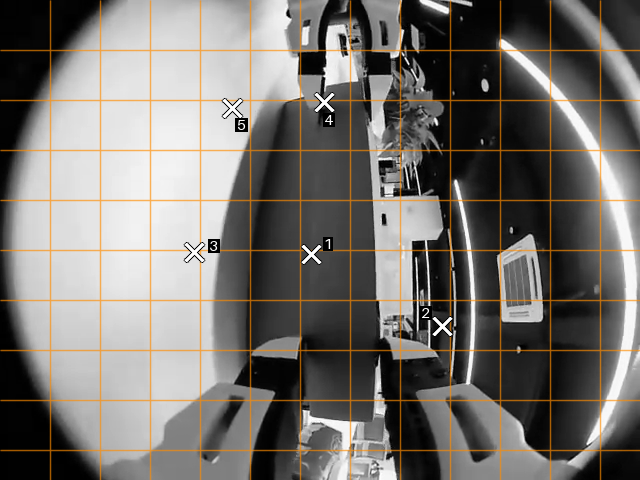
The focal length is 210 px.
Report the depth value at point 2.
~493.6 cm
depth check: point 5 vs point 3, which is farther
point 5
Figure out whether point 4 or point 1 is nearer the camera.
point 1
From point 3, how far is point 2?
~613.0 cm
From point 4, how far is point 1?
~15.8 cm
